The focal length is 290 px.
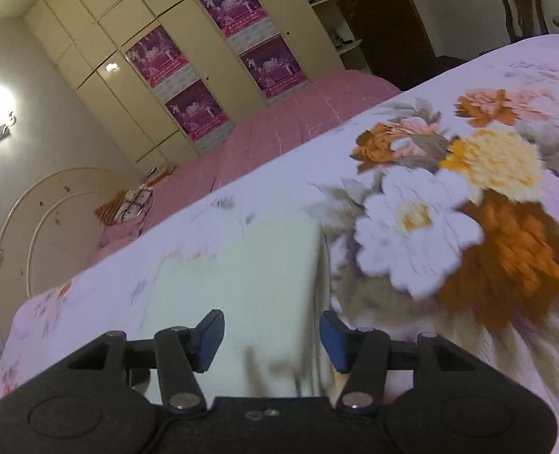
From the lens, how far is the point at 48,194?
138.8 cm

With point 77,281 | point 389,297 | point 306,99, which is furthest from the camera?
point 306,99

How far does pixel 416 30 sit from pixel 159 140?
2.85 metres

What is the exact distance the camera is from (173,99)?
2.23 meters

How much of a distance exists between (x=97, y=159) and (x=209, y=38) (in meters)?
1.34

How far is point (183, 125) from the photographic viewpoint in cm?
237.2

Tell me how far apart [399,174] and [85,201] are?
202.3cm

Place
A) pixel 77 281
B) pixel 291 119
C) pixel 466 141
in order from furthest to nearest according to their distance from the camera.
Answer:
pixel 291 119, pixel 77 281, pixel 466 141

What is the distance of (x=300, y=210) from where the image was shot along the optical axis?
1.126 feet

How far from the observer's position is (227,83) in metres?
2.21

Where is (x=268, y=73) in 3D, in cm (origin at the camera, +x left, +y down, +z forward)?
(8.7, -128.5, 219.5)

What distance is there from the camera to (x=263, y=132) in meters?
1.51

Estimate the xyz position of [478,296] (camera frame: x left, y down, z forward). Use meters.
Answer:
(-0.136, 0.044, 0.161)

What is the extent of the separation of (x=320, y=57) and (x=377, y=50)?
0.82m

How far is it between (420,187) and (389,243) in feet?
0.24

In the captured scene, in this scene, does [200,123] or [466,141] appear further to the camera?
[200,123]

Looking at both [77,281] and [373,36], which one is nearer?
[77,281]

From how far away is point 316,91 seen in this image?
5.322ft

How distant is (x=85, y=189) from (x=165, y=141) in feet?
3.03

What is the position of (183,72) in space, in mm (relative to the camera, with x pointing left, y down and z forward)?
(789, -1300, 2102)

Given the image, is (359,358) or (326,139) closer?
(359,358)

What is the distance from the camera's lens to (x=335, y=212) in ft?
1.01

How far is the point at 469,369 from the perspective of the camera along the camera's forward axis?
62 millimetres
